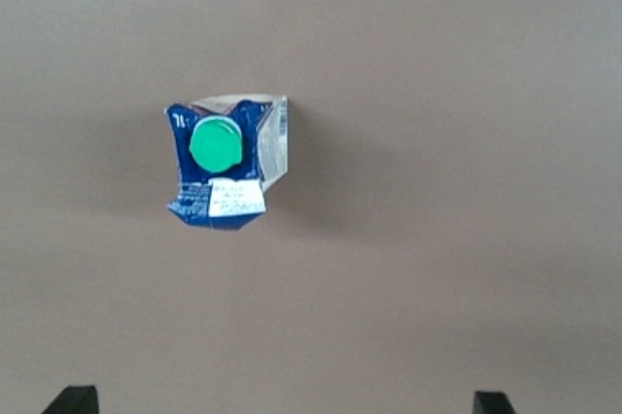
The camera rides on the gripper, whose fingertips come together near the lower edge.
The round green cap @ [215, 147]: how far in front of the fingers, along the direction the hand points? 9.2 inches
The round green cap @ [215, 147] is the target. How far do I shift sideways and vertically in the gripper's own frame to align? 2.3 inches to the left / 2.0 inches up
